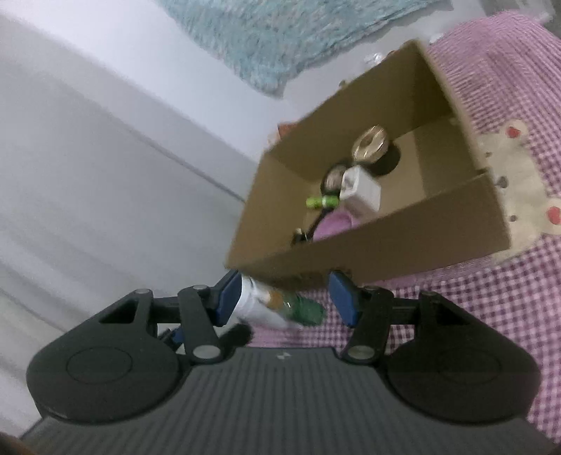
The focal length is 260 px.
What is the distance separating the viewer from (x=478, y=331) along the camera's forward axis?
0.181 ft

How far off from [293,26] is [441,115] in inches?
46.44

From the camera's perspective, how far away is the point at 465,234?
7.17 inches

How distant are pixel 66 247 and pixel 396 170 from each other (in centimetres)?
115.7

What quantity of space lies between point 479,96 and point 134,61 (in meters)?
1.313

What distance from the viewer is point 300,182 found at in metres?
0.495

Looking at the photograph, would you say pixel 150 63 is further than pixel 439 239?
Yes

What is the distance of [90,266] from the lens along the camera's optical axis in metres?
0.874

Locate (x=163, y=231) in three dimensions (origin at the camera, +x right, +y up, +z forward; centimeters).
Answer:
(-57.1, -3.4, 115.4)

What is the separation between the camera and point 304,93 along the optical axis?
143.5 cm

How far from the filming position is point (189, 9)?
1.033 m

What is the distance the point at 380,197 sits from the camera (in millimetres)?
347

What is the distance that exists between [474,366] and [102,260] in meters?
1.200

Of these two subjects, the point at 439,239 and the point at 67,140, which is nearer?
the point at 439,239

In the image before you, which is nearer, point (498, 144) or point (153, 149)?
point (498, 144)

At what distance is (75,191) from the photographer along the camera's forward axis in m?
0.886

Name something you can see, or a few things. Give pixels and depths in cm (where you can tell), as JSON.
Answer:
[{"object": "box", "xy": [368, 196], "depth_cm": 33.0}, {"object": "white jar", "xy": [256, 303]}, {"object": "gold tin", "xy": [370, 144], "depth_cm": 35.4}]

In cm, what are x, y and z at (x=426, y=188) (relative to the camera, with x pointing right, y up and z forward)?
(17.3, 4.5, 29.1)
